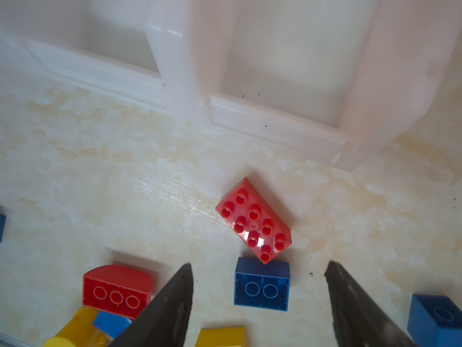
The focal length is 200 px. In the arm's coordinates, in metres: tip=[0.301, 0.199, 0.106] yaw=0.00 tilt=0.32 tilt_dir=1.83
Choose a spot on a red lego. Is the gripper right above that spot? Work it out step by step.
Red lego: at (244, 208)
Going straight down, the gripper lands at: (264, 211)
Error right in the image ≈ -0.017 m
Error up in the image ≈ 0.002 m
Image right, in the arm's axes = (cos(yaw), sin(yaw)) = (cos(0.00), sin(0.00)) = (1.000, 0.000)
Image up, in the arm's axes = (-sin(yaw), cos(yaw)) = (0.000, 1.000)
Move = error right · image right + error up · image up = -0.017 · (1.000, 0.000) + 0.002 · (0.000, 1.000) = (-0.017, 0.002) m
New position = tip + move = (0.301, 0.199) + (-0.017, 0.002) = (0.284, 0.201) m
Length of the move = √((-0.017)² + 0.002²) = 0.017 m
Lined up (within 0.02 m)? 0.017 < 0.02, so yes
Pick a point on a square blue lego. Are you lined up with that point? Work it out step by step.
Square blue lego: at (261, 281)
Going straight down, the gripper lands at: (264, 211)
Error right in the image ≈ -0.002 m
Error up in the image ≈ -0.062 m
Image right, in the arm's axes = (cos(yaw), sin(yaw)) = (cos(0.00), sin(0.00)) = (1.000, 0.000)
Image up, in the arm's axes = (-sin(yaw), cos(yaw)) = (0.000, 1.000)
Move = error right · image right + error up · image up = -0.002 · (1.000, 0.000) + (-0.062) · (0.000, 1.000) = (-0.002, -0.062) m
New position = tip + move = (0.301, 0.199) + (-0.002, -0.062) = (0.299, 0.137) m
Length of the move = √((-0.002)² + (-0.062)²) = 0.062 m
Lined up (within 0.02 m)? 0.062 ≥ 0.02, so no
